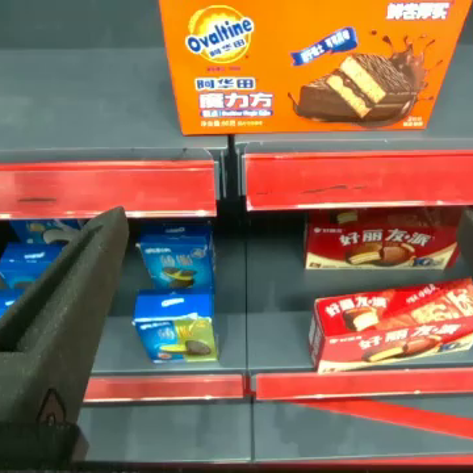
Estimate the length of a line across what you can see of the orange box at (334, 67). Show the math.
Physical size ≈ 17.9 cm
Edge pixels: (170, 67), (447, 67)
Size in the image = 447 - 170 = 277 px
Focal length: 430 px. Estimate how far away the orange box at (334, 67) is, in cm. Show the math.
Depth = focal length × physical size / size in the image = 430 × 17.9 / 277 = 27.8 cm
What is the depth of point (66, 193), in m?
0.314
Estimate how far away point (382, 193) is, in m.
0.324
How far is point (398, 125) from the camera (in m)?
0.311
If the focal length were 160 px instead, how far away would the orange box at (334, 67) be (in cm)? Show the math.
Depth = focal length × physical size / size in the image = 160 × 17.9 / 277 = 10.3 cm
